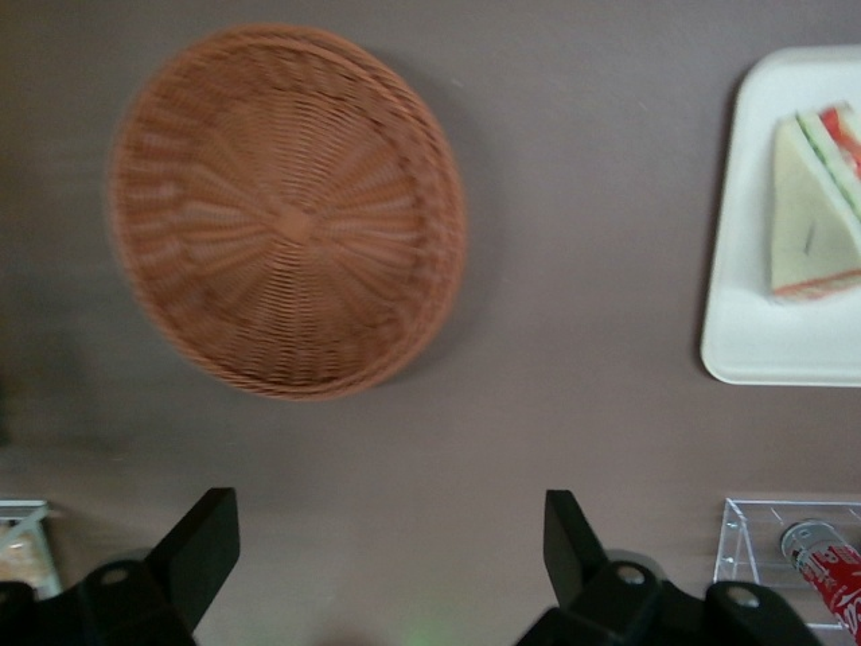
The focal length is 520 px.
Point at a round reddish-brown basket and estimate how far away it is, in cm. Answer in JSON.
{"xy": [288, 216], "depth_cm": 45.7}
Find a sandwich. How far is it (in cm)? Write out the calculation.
Position in the image: (817, 144)
Opposite edges: (815, 112), (815, 298)
Size in the image = 298 - 112 = 186 px
Real size ≈ 14.4 cm
Distance from the camera = focal length * real size / size in the image = 520 * 14.4 / 186 = 40.3 cm
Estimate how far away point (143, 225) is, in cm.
44.3
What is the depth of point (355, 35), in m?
0.418
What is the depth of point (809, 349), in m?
0.455
